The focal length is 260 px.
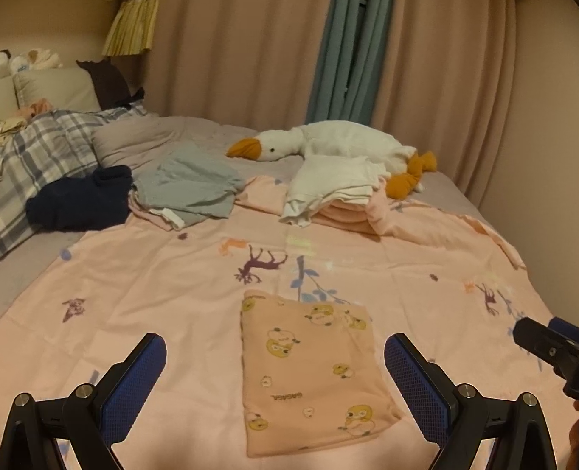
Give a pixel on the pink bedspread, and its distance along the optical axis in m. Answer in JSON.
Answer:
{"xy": [160, 279], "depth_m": 0.414}

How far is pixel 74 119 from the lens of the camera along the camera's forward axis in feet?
2.14

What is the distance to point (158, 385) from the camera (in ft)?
0.83

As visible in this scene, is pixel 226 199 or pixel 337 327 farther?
pixel 226 199

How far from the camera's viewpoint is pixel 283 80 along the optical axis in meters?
1.27

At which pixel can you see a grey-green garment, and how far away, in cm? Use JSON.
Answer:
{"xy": [189, 182], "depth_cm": 65.3}

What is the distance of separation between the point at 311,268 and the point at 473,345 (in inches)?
14.99

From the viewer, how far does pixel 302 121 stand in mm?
1370

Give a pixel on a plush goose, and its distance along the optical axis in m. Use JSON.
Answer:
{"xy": [330, 144], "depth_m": 0.966}

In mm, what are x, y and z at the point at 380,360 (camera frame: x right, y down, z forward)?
(142, 188, 349)

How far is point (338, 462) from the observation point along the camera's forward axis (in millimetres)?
206

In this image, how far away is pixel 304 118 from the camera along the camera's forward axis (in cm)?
136.4

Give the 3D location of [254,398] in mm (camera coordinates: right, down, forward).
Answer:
(-39, 190, 262)

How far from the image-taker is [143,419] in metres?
0.21

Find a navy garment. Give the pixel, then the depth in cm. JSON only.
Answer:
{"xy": [79, 201], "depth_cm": 47.7}

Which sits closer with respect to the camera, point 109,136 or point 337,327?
point 337,327

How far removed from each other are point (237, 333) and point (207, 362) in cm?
6.6

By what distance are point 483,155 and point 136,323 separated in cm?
192.7

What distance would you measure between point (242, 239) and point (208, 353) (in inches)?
11.49

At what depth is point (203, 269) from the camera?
18.27 inches

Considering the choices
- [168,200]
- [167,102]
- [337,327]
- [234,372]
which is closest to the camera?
[234,372]
